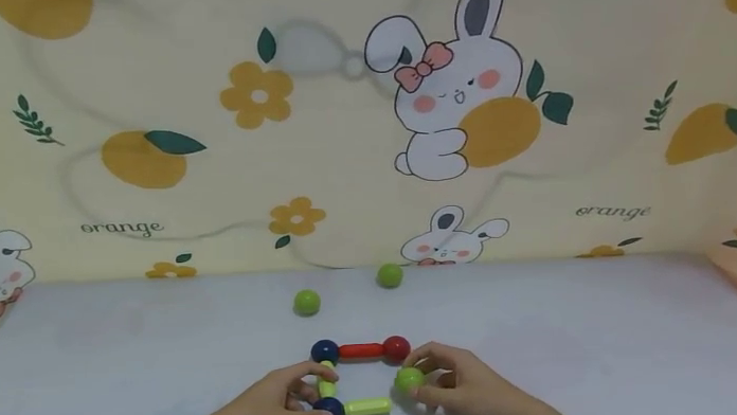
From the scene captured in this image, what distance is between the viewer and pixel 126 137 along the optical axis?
50.2 cm

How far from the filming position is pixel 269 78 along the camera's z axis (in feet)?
1.60

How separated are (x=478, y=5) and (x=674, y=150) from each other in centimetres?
31.9

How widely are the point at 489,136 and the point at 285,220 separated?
264 mm

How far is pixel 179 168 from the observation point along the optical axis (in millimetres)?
542

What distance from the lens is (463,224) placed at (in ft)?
2.21

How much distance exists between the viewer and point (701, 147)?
61.3cm

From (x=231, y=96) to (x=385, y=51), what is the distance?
150 mm

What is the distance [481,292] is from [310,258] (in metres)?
0.25

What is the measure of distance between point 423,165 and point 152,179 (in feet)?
0.98

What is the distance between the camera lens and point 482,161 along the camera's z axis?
1.916 ft

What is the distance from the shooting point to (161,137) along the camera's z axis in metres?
0.51

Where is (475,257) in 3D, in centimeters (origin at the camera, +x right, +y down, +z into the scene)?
(15.4, 8.1, 73.8)

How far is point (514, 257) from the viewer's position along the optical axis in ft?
2.47

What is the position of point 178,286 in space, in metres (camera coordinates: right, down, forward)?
(-0.267, 0.124, 0.689)

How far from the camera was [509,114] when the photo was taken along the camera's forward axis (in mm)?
544

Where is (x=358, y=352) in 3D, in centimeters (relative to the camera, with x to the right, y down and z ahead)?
(-1.2, 19.1, 58.2)

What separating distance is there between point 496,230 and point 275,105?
1.148ft
